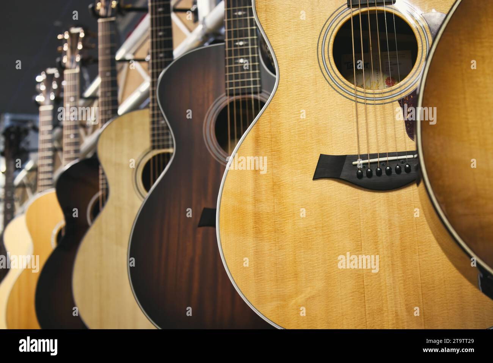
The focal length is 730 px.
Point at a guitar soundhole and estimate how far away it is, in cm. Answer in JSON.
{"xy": [377, 57], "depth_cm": 92.2}
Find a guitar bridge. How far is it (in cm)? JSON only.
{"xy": [370, 169], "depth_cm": 83.8}
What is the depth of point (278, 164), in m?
0.853
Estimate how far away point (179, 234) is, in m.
1.001
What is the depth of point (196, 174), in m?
1.003
